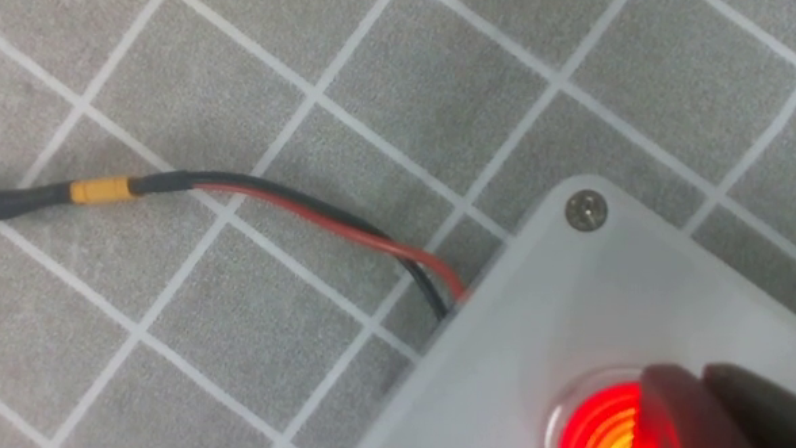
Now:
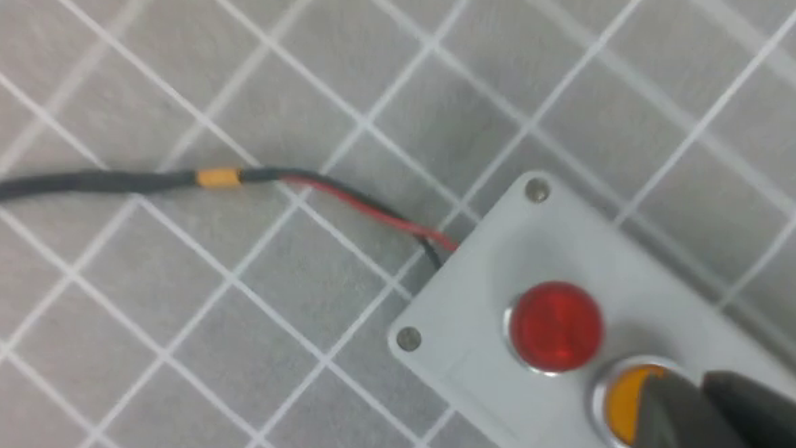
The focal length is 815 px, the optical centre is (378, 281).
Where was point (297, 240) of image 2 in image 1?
[229, 272]
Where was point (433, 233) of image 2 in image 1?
[427, 255]
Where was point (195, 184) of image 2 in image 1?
[74, 201]
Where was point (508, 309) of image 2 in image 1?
[553, 412]
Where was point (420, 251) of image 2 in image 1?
[408, 277]
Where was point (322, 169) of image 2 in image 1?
[258, 167]
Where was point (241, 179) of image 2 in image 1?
[139, 190]
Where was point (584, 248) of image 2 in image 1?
[675, 297]
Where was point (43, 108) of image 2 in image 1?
out of view
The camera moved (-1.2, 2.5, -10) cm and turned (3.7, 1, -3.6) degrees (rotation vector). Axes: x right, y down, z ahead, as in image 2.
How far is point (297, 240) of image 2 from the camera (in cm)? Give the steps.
In image 1: (229, 272)
Lens distortion: small
Corrected for the turn = (229, 272) rotated by (-3.7, -1, 3.6) degrees = (213, 315)
Shift in x = 213 - 297 = -84 px
Pixels from centre = 213 - 378 = -165 px
Depth = (focal length × move right - pixels from centre × move ahead) / shift = (815 × (-1.2) - (-165) × (-10)) / (-84) = (-978 - 1650) / (-84) = -2628 / (-84) = 31.3 cm
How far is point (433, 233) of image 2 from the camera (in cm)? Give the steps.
In image 1: (427, 255)
Lens distortion: small
Corrected for the turn = (427, 255) rotated by (-3.7, -1, 3.6) degrees = (413, 310)
Shift in y = 310 - 233 = 77 px
Pixels from centre = 310 - 281 = 29 px
Depth = (focal length × move down - pixels from centre × move ahead) / shift = (815 × 2.5 - 29 × (-10)) / 77 = (2037.5 - (-290)) / 77 = 2327.5 / 77 = 30.2 cm
